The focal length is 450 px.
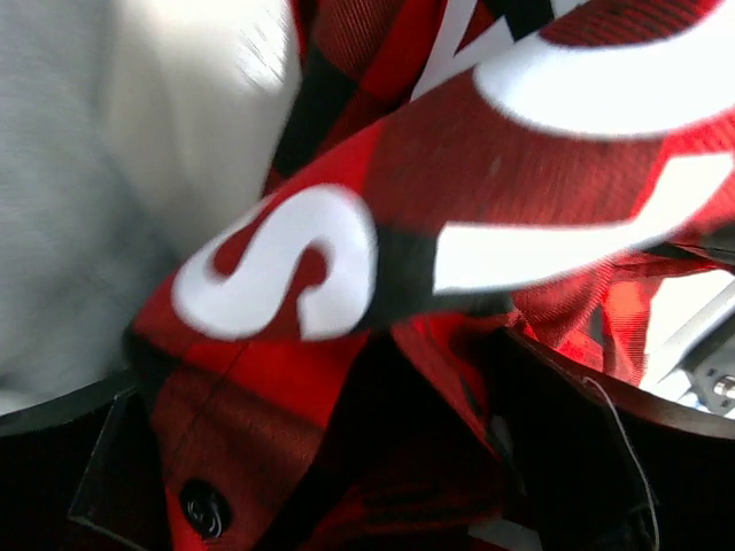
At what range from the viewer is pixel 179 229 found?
5.66 inches

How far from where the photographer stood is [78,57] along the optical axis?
11.8cm

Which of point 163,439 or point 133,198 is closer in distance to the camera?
point 163,439

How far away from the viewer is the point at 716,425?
6.9 centimetres

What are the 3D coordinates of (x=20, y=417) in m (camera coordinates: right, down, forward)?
(-0.058, 0.023, 0.073)

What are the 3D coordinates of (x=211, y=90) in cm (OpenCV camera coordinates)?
(-4.6, -5.6, 13.1)

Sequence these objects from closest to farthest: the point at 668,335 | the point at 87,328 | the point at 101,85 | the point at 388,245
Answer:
1. the point at 388,245
2. the point at 101,85
3. the point at 87,328
4. the point at 668,335

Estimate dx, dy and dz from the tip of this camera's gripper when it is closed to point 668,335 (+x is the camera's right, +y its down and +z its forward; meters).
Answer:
(0.172, 0.012, 0.102)

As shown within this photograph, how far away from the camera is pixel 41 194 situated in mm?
128

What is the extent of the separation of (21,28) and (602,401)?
0.525 feet

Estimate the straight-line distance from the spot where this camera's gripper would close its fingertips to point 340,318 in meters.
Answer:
0.077

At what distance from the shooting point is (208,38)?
0.125 m

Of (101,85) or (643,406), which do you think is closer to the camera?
(643,406)

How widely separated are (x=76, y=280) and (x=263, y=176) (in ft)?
0.222

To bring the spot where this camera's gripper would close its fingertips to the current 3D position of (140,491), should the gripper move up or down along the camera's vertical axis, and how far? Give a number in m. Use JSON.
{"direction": "down", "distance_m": 0.023}

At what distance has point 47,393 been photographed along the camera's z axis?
153mm

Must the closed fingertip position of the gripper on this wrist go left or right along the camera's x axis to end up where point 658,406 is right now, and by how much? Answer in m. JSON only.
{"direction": "right", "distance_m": 0.055}

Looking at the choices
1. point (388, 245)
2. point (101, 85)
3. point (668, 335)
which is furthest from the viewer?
point (668, 335)

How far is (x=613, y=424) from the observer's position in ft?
0.250

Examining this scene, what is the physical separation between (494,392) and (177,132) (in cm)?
11.9

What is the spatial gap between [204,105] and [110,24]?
0.096 feet

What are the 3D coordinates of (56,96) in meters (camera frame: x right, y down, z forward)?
(-0.085, -0.050, 0.120)

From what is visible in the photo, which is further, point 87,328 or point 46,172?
point 87,328

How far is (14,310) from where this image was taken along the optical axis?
139 mm

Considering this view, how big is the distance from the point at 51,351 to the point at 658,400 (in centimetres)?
17.3

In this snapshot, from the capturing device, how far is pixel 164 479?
94 mm
